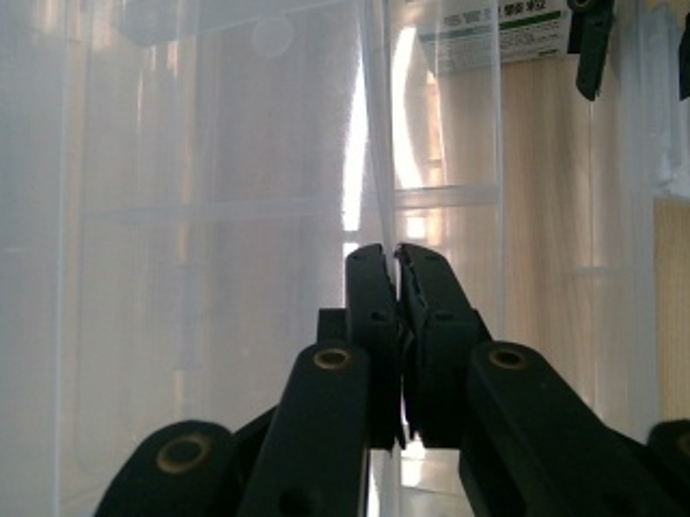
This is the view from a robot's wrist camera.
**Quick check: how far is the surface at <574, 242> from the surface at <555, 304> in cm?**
3.6

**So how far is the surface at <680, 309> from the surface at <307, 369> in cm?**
24.0

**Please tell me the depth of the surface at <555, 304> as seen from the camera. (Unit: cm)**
25.6

